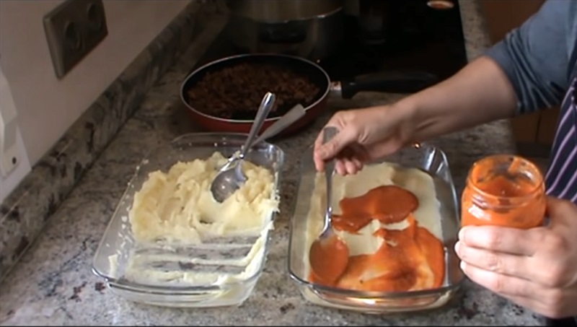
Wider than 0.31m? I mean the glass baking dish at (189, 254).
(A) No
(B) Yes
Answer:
A
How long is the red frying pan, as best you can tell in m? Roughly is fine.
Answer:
0.4m
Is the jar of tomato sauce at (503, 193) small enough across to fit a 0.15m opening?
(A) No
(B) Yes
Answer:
B
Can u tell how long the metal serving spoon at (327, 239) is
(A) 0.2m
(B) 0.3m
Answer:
A
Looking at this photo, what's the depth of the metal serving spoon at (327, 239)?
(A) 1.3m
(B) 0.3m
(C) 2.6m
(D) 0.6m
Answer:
A
